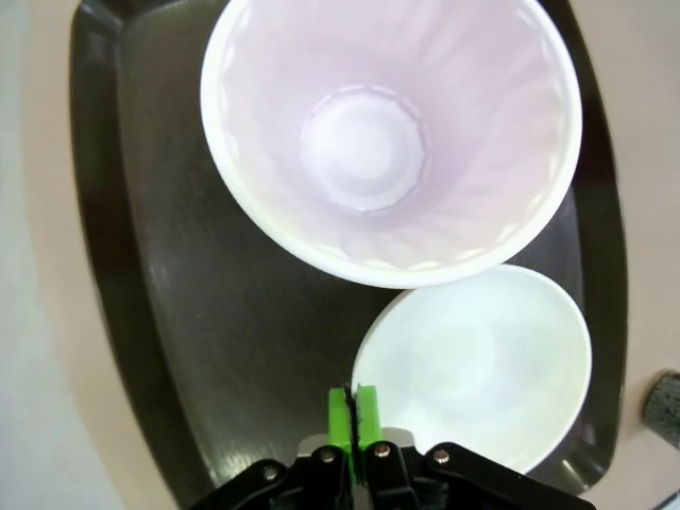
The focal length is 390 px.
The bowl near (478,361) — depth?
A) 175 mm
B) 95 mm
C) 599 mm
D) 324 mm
A
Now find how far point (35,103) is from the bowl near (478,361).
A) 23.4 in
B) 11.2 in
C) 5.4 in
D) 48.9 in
B
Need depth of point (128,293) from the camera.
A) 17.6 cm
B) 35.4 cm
A
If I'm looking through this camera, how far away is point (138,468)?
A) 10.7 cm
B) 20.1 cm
B
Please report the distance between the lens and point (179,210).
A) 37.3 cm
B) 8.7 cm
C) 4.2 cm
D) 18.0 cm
D
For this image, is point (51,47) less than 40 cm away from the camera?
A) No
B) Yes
B
